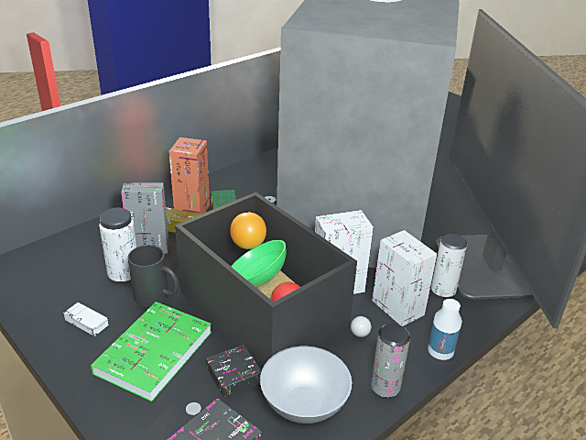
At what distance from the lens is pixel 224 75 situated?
1614mm

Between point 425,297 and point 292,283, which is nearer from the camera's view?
point 292,283

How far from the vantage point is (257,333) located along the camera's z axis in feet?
3.68

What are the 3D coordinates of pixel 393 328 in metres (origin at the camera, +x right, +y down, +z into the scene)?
(0.169, 0.183, 1.066)

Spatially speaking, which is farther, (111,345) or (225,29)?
(225,29)

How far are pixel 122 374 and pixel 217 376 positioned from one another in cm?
16.6

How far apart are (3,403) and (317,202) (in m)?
0.96

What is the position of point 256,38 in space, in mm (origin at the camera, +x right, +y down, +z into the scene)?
(-259, -1300, 4531)

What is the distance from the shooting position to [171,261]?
1408mm

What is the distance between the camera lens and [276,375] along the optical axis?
3.649 ft

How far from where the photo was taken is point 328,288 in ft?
3.72

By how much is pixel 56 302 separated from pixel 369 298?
64.2 centimetres

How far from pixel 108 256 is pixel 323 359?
1.643ft

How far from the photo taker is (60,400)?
3.560 ft

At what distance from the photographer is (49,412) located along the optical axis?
172.0 centimetres

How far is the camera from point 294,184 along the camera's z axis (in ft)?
4.41

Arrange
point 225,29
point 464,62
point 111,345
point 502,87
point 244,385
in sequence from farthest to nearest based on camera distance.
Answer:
point 464,62 → point 225,29 → point 502,87 → point 111,345 → point 244,385
